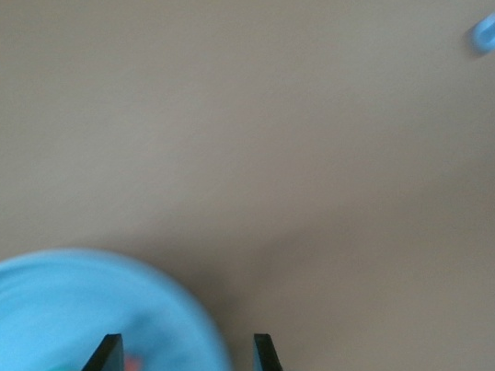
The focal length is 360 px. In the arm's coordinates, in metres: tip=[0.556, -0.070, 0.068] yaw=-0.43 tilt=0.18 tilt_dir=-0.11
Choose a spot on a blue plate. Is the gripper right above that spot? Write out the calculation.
Blue plate: at (29, 317)
Spot straight below the gripper: (177, 313)
Gap right in the image ≈ -0.089 m
Gap up in the image ≈ 0.001 m
Image right, in the arm's axes = (cos(yaw), sin(yaw)) = (cos(-0.43), sin(-0.43)) = (0.909, -0.417)
Image up, in the arm's axes = (-sin(yaw), cos(yaw)) = (0.417, 0.909)
Move = gap right × image right + gap up × image up = -0.089 × (0.909, -0.417) + 0.001 × (0.417, 0.909) = (-0.080, 0.038) m
Goal = tip + move = (0.556, -0.070) + (-0.080, 0.038) = (0.476, -0.032) m
Length of the move = √((-0.080)² + 0.038²) = 0.089 m
Lined up (within 0.02 m)? 0.089 ≥ 0.02, so no
